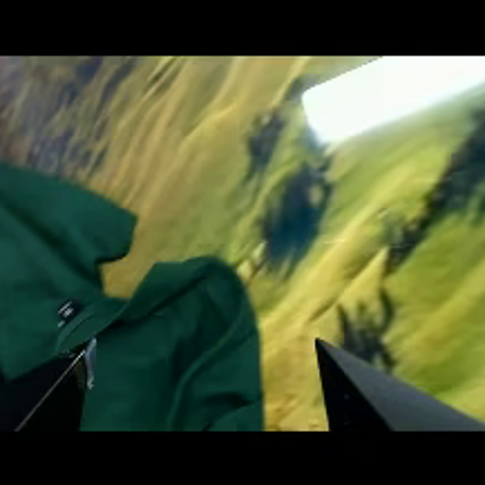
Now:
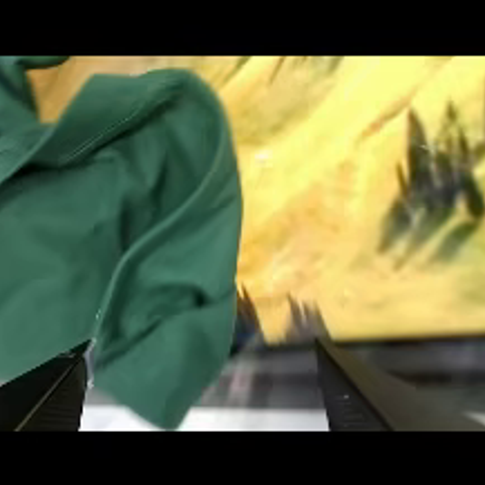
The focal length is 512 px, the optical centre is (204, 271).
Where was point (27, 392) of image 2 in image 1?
on the gripper
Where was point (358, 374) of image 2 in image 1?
on the gripper
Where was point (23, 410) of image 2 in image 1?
on the gripper
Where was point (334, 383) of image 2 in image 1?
on the gripper
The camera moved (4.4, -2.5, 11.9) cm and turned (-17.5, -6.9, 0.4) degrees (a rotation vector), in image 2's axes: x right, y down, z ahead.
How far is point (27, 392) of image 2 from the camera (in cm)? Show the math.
Same point in image 1: it moves with the camera, so can't triangulate
Depth ~ 14.6 cm
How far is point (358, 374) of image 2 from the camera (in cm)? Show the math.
Same point in image 1: it moves with the camera, so can't triangulate
Depth ~ 16.0 cm
